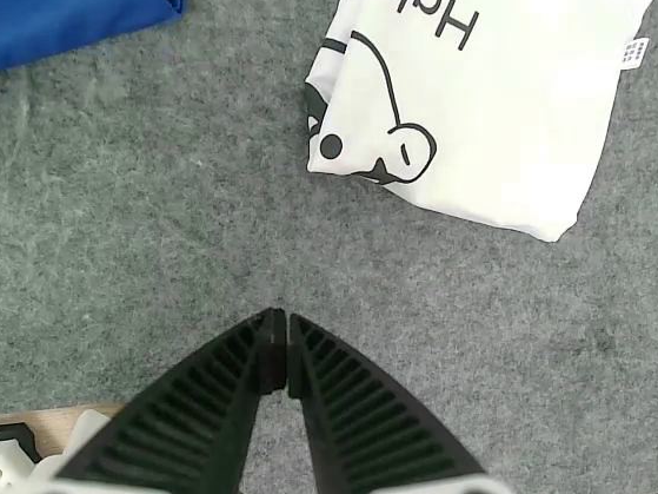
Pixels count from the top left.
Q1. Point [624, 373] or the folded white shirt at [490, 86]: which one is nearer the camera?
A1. The nearer one is the folded white shirt at [490, 86].

